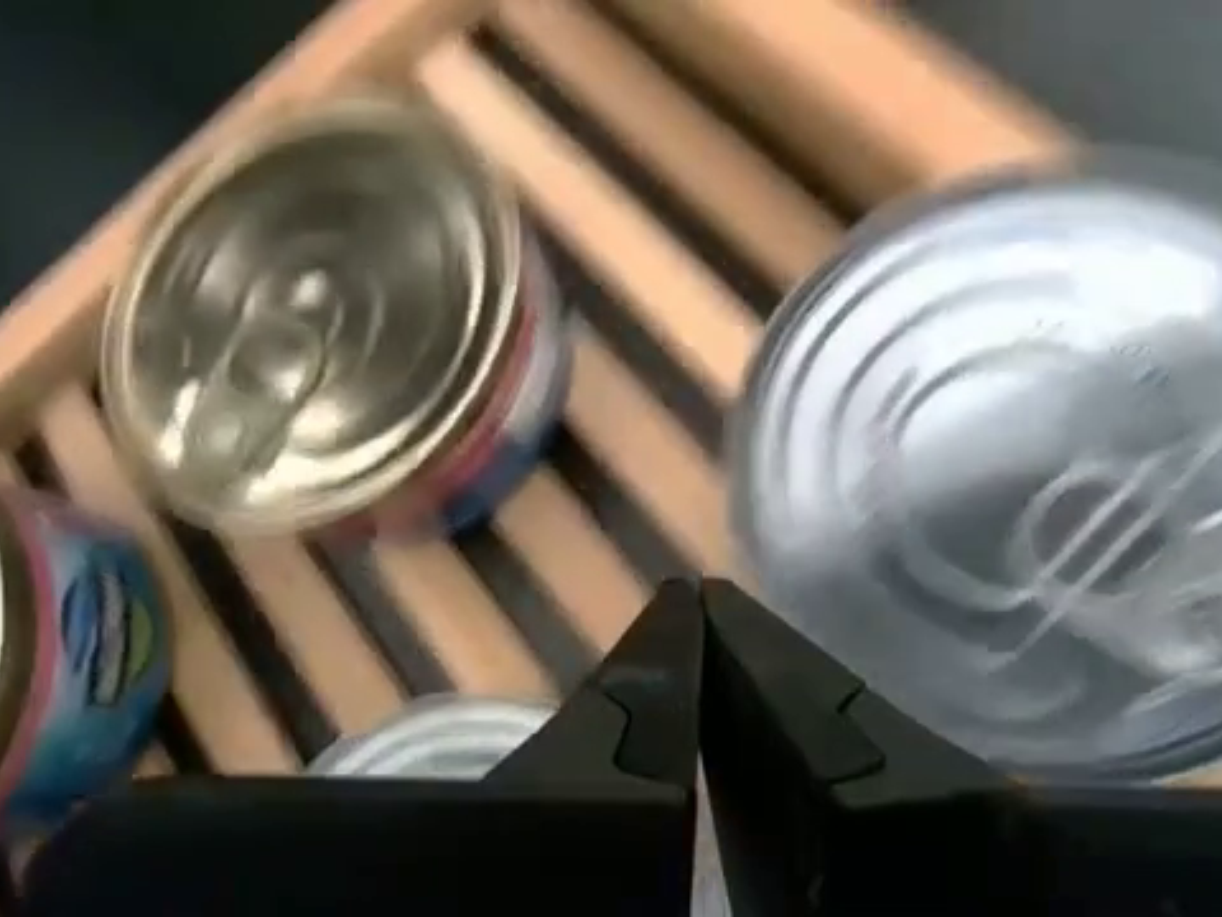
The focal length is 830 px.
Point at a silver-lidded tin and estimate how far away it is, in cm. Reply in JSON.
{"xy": [945, 434], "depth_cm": 12.4}
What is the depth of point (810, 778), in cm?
5.9
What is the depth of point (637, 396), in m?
0.177
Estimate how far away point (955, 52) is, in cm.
18.2
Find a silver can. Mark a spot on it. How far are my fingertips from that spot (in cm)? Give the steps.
Where the fingertips would meet: pixel (705, 610), depth ≈ 11.0 cm
Silver can: pixel (334, 340), depth ≈ 15.2 cm
Forward = object depth - fingertip depth = 15.2 - 11.0 = 4.2 cm
Right of the fingertips ≈ -6.4 cm
Down from the fingertips ≈ -4.2 cm
Distance = √(forward² + right² + down²) = √(4.2² + (-6.4)² + (-4.2)²) = 8.7 cm
